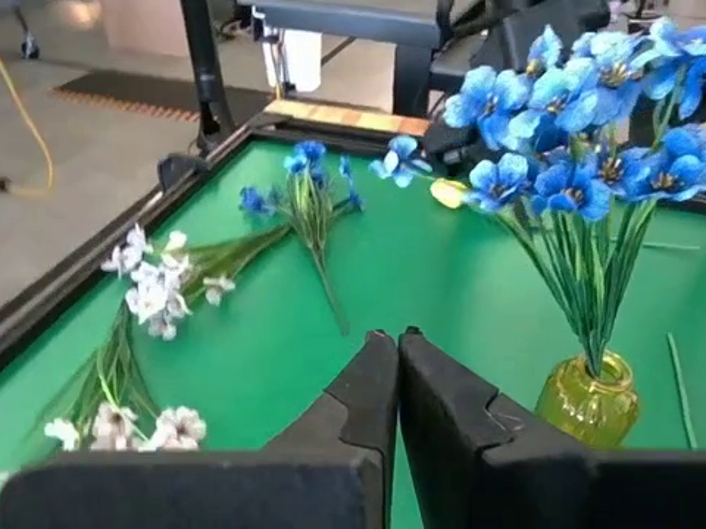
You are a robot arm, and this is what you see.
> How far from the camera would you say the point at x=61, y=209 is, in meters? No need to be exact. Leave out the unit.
2.1
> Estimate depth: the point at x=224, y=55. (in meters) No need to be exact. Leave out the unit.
3.8
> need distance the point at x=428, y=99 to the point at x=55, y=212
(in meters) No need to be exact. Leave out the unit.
1.9
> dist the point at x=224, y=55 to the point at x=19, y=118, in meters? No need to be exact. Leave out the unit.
1.6
